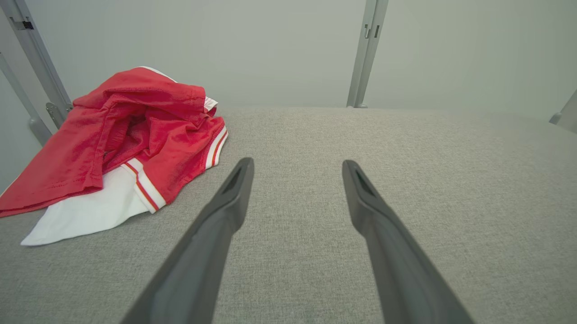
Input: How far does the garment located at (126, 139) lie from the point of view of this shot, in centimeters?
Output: 28.4
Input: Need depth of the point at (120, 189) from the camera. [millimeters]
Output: 237
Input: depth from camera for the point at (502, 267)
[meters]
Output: 0.189
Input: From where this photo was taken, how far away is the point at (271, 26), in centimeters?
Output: 61.7
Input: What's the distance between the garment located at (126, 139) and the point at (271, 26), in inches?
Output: 19.9
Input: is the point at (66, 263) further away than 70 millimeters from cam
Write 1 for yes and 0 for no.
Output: 1
